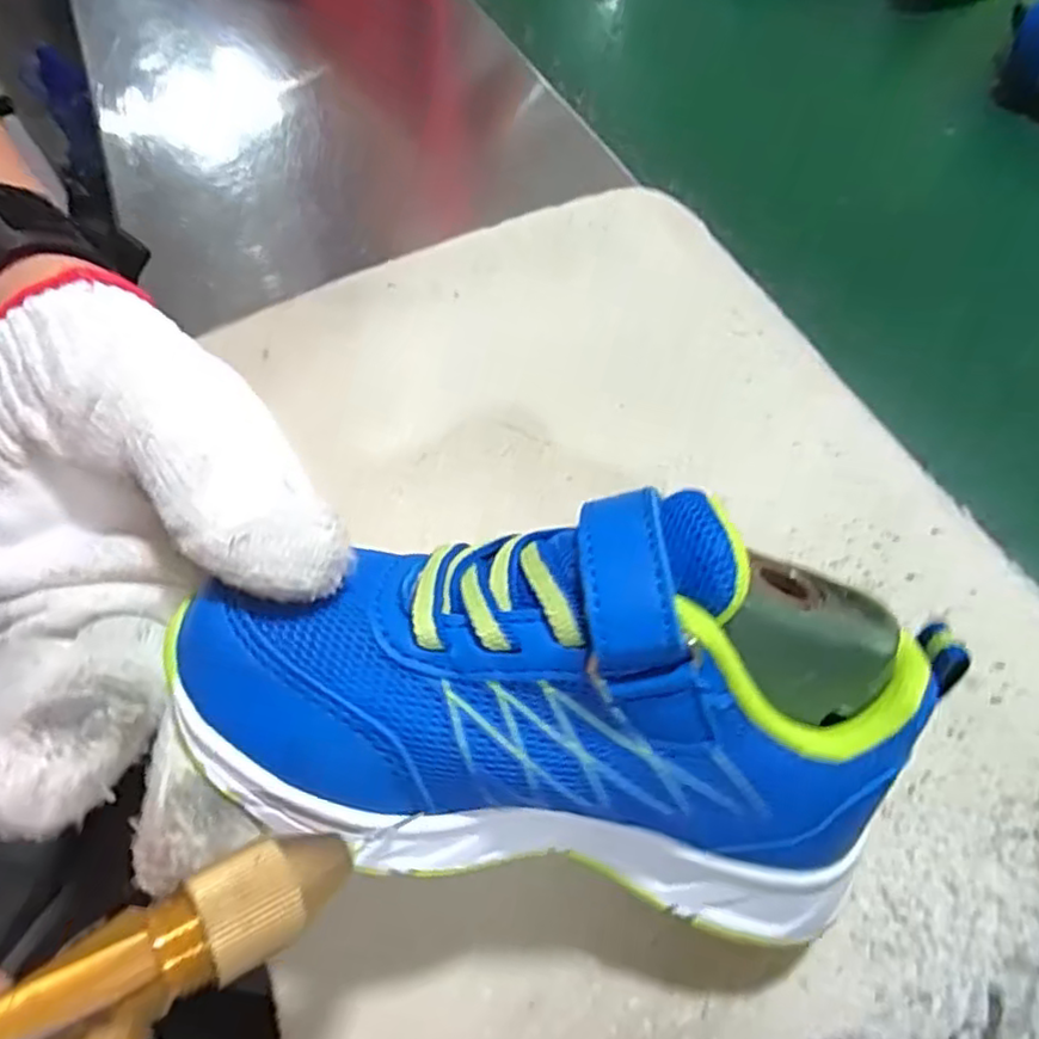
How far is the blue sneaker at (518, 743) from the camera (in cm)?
15.9
